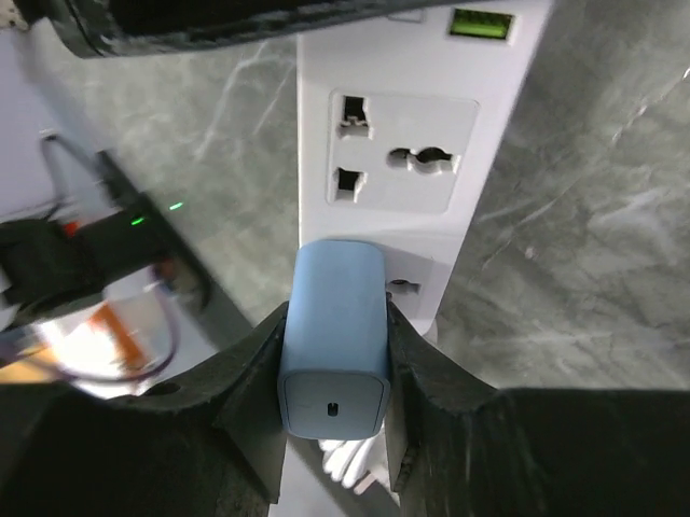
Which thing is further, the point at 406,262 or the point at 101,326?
the point at 101,326

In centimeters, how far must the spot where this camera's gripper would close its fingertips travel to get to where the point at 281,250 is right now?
14.1

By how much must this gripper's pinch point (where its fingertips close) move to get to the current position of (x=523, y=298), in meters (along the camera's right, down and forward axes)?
(0.072, -0.002, 0.015)

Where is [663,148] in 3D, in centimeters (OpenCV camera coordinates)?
(8.3, -2.9, 11.2)

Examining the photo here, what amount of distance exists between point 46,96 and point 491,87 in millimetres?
614

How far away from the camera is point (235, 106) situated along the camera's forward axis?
0.244 m

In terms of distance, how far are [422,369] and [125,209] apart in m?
0.429

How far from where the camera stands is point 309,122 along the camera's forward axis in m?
0.099

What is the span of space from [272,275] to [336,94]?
22.8 cm

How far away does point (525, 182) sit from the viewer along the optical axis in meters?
0.143

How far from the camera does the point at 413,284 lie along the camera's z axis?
147mm

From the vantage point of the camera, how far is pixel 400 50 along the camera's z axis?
85 millimetres

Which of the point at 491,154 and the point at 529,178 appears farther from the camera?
the point at 529,178

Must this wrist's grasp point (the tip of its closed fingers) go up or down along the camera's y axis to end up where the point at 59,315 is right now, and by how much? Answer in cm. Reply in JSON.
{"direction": "down", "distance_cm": 3.4}

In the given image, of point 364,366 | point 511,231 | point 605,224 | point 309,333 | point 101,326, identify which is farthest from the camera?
point 101,326

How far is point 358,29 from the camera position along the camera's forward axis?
0.269ft

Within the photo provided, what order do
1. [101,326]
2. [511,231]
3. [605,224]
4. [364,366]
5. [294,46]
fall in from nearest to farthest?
[364,366], [605,224], [511,231], [294,46], [101,326]

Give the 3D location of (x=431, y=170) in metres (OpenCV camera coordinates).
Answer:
(0.020, -0.022, 0.108)

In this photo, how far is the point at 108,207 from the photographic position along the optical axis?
50.7cm

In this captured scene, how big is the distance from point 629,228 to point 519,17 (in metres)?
0.080

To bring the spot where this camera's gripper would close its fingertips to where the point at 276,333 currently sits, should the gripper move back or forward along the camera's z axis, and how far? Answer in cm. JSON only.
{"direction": "back", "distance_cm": 3.3}

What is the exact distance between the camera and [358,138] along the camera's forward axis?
0.330ft

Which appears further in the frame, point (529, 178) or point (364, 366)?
point (529, 178)

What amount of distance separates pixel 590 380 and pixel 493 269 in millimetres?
55

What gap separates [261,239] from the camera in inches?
11.61

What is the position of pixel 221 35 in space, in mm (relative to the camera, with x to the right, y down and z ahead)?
(-20, -34, 65)

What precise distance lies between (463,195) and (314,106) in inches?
1.77
